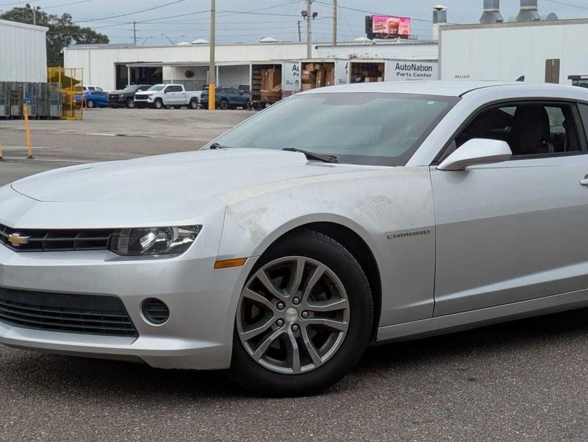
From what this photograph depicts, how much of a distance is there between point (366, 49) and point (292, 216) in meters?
74.1

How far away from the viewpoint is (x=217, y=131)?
40.7m

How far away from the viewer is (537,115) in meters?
6.03

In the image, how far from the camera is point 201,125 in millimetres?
45565

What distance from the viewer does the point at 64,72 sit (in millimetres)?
57490

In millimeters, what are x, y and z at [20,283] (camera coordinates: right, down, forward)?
(-1122, 256, 4698)

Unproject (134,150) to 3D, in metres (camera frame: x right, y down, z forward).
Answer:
(-3.81, -1.70, 27.20)

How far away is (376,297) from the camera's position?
16.6 ft

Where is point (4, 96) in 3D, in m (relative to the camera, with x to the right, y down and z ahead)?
(-12.23, -5.25, 48.18)

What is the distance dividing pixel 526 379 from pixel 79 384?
6.67ft

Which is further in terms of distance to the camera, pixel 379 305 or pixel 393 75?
pixel 393 75

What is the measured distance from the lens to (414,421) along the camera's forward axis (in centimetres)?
453

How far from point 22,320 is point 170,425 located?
0.83 metres

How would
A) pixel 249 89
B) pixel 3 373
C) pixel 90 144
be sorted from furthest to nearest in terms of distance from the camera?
pixel 249 89 > pixel 90 144 > pixel 3 373

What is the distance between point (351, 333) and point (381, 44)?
247 ft

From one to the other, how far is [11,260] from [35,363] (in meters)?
0.93

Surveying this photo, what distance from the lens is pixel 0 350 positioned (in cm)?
582

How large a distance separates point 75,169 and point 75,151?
20.8 m

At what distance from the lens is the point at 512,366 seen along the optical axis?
547 cm

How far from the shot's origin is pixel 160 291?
451cm

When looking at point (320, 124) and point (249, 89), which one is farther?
point (249, 89)

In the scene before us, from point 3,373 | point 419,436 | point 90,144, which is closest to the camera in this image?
point 419,436
